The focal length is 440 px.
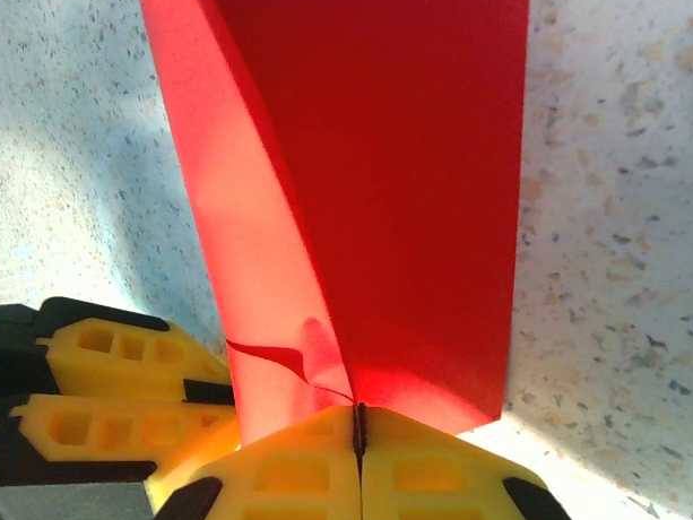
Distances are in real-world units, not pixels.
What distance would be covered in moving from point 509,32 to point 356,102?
0.026m

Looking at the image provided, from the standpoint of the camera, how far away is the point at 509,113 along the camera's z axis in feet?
0.241

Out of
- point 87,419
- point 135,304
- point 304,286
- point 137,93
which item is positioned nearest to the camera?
point 304,286

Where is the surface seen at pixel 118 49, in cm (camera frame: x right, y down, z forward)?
(-7.8, -7.2, 15.1)

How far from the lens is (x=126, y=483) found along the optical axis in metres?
0.113

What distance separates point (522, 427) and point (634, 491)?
0.071ft

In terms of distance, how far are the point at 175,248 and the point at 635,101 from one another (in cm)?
14.9

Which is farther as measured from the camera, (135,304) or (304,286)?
(135,304)

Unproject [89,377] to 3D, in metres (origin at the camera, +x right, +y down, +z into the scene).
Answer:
(-0.078, 0.036, 0.134)

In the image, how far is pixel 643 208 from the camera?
66 millimetres

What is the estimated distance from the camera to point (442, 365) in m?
0.091

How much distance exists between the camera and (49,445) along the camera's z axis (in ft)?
0.363

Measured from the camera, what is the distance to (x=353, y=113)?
0.248 ft

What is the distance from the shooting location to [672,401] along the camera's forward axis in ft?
0.235

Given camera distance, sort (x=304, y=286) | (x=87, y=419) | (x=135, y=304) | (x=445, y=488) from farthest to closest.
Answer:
(x=135, y=304) > (x=87, y=419) > (x=304, y=286) > (x=445, y=488)

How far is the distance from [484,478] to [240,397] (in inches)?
3.34

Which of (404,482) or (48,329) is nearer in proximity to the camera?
(404,482)

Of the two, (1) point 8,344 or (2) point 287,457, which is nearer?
(2) point 287,457

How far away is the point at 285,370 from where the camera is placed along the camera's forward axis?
0.111 metres

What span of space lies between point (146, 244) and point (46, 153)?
0.314ft

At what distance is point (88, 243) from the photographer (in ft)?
0.739

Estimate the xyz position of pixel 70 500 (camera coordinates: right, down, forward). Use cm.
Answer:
(-6.9, 6.0, 11.0)

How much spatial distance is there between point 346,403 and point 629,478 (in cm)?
5.7
